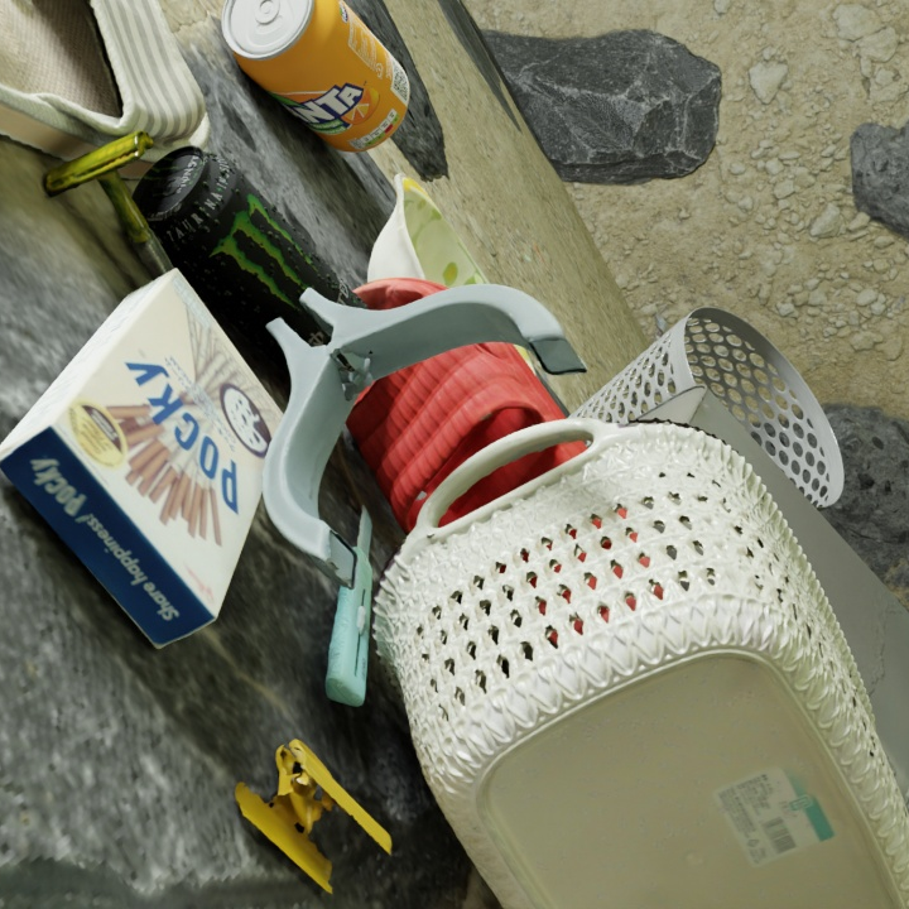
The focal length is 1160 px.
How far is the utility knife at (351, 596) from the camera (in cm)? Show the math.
Edges: (363, 509), (351, 706)
Real span across the view ≈ 8.8 cm
Span in pixels = √((363 - 351)² + (706 - 509)²) = 197 px
Distance from the camera = focal length · real span / span in pixels = 1160 · 8.8 / 197 = 51.8 cm
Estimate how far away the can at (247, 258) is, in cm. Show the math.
Edges: (156, 162), (326, 342)
Real span across the view ≈ 11.6 cm
Span in pixels = √((326 - 156)² + (342 - 162)²) = 248 px
Distance from the camera = focal length · real span / span in pixels = 1160 · 11.6 / 248 = 54.3 cm
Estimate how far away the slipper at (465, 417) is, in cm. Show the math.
Edges: (367, 283), (488, 503)
Real span across the view ≈ 12.5 cm
Span in pixels = √((488 - 367)² + (503 - 283)²) = 251 px
Distance from the camera = focal length · real span / span in pixels = 1160 · 12.5 / 251 = 57.8 cm
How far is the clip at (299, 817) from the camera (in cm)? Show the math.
Edges: (288, 743), (390, 853)
Real span across the view ≈ 5.1 cm
Span in pixels = √((390 - 288)² + (853 - 743)²) = 150 px
Distance from the camera = focal length · real span / span in pixels = 1160 · 5.1 / 150 = 39.4 cm
